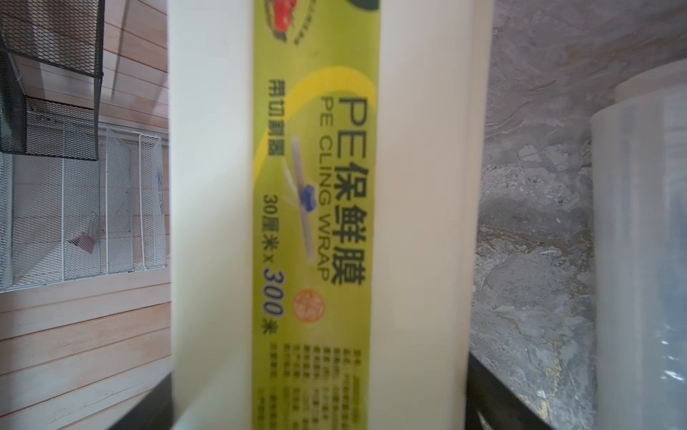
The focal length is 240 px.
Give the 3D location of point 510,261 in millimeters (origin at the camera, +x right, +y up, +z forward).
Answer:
(163, -41, 215)

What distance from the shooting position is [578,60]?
7.18 inches

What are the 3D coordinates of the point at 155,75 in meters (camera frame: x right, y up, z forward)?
(-0.367, 0.268, 0.507)

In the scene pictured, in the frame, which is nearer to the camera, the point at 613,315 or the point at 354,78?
the point at 354,78

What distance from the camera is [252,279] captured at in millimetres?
59

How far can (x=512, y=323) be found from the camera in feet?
0.706

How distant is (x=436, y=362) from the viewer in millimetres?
59

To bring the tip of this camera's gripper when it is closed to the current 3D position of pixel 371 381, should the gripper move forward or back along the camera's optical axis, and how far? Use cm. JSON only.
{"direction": "back", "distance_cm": 3.6}

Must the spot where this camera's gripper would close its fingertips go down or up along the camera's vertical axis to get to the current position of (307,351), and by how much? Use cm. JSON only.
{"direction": "up", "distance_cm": 1.8}

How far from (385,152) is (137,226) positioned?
754 millimetres

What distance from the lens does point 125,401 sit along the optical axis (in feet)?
1.995

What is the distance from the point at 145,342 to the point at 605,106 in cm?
92.6

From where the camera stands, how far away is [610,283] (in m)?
0.174

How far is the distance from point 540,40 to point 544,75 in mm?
28

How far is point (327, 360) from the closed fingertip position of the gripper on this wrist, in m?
0.039

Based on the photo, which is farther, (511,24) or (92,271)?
(92,271)

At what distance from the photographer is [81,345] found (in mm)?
568

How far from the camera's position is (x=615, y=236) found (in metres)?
0.172

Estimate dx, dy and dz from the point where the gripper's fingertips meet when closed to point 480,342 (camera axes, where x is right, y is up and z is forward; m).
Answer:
(0.146, -0.068, 0.139)

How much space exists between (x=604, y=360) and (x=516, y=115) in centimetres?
18.7

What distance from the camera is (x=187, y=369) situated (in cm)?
6.1

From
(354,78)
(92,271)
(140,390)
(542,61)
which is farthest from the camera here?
(140,390)

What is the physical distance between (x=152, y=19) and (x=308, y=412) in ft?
1.847

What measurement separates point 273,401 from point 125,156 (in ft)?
2.526

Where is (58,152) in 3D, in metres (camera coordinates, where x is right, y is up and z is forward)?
(-0.572, 0.117, 0.507)

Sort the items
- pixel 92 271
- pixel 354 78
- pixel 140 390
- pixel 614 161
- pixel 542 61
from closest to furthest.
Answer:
pixel 354 78 < pixel 614 161 < pixel 542 61 < pixel 92 271 < pixel 140 390
